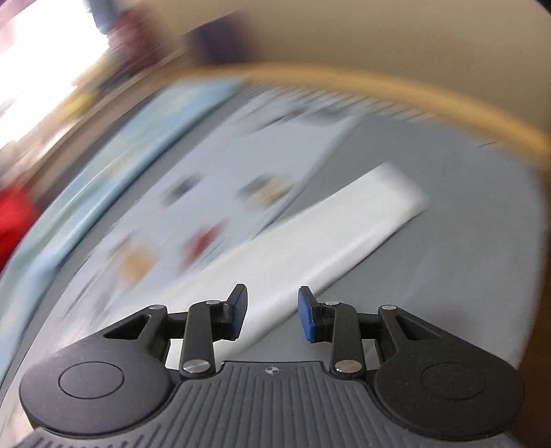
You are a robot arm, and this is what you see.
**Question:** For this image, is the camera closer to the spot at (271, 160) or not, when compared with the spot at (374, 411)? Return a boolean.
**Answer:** False

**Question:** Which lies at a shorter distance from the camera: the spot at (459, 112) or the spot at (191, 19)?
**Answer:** spot at (459, 112)

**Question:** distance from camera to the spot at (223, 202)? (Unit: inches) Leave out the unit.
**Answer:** 16.3

